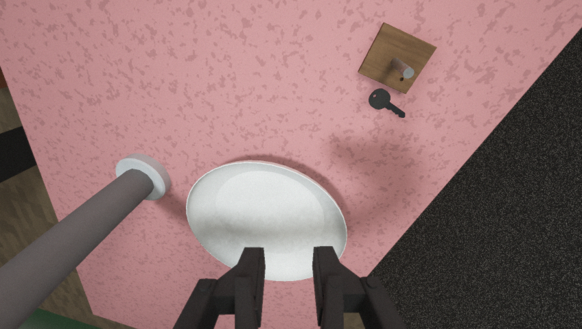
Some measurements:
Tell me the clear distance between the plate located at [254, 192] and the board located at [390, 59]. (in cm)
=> 14.7
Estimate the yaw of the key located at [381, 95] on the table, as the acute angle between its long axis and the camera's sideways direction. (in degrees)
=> 31
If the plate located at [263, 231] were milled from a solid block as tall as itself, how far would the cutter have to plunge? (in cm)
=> 3.5
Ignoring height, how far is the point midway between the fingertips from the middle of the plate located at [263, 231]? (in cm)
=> 22.4
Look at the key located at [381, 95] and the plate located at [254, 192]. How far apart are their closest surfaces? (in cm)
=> 12.4
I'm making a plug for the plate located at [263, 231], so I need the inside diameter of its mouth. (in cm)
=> 27.2
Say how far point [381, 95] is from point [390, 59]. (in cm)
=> 4.1
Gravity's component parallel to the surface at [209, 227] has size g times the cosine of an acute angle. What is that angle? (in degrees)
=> 54
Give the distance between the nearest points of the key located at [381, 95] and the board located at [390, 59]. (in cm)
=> 0.6
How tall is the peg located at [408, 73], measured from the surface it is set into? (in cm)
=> 6.1
